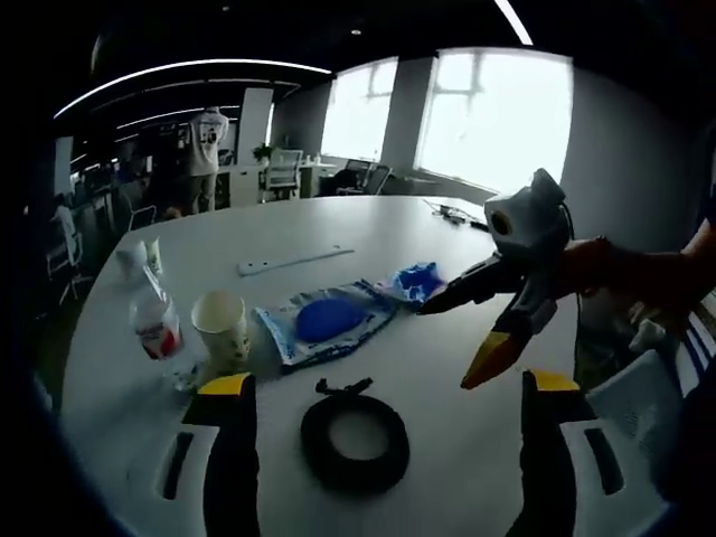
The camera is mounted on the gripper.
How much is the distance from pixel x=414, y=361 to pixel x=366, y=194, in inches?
83.1 inches.
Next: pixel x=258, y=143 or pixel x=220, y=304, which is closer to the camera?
Pixel x=220, y=304.
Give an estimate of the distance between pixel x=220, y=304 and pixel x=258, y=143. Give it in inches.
232.7 inches.
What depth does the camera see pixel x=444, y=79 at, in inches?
83.0 inches.
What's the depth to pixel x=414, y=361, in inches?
12.2 inches.
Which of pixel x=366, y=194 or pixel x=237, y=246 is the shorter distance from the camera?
Pixel x=237, y=246.
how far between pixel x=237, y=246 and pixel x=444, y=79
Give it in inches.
121.2 inches.
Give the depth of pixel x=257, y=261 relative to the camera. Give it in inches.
18.8 inches.
